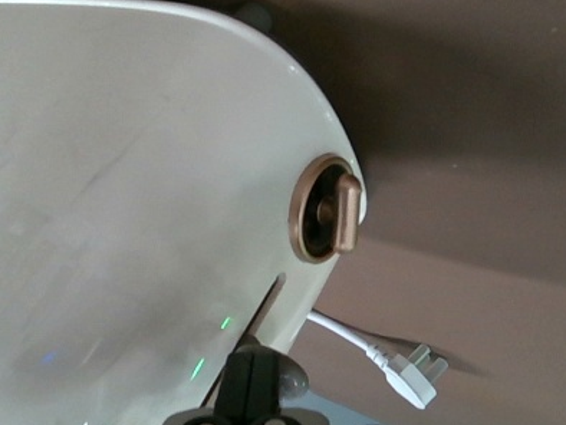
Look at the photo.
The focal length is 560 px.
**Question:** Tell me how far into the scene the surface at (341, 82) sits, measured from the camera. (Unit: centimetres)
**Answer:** 19.6

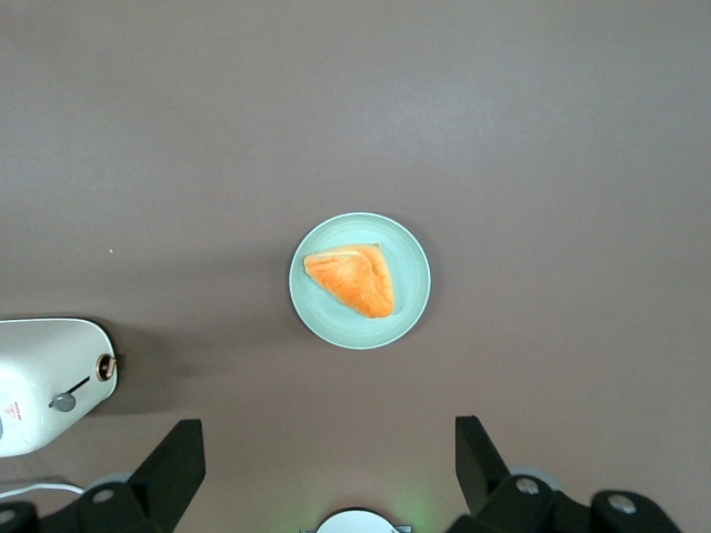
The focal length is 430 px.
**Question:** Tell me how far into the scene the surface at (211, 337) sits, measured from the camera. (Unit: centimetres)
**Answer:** 64.5

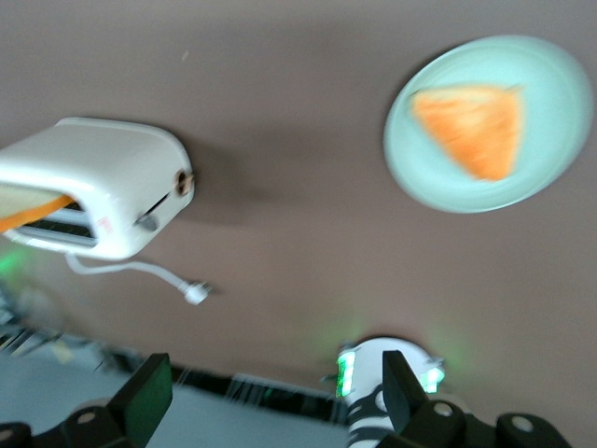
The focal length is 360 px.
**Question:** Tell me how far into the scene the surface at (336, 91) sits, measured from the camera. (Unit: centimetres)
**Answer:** 43.0

